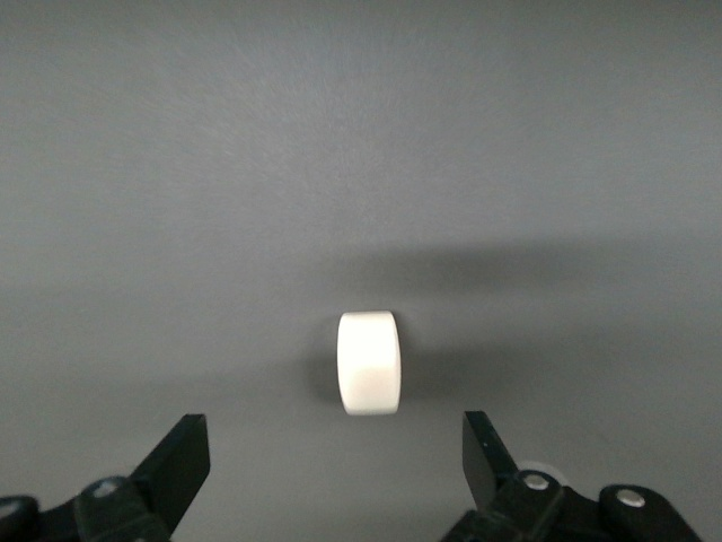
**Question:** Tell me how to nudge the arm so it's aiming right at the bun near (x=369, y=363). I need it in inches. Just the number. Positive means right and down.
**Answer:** [+0.5, -0.2]

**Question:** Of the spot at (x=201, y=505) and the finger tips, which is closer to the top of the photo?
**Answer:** The finger tips.

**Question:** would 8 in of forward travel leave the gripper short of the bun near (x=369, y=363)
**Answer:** No.

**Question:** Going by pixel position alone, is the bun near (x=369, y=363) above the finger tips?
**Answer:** Yes.

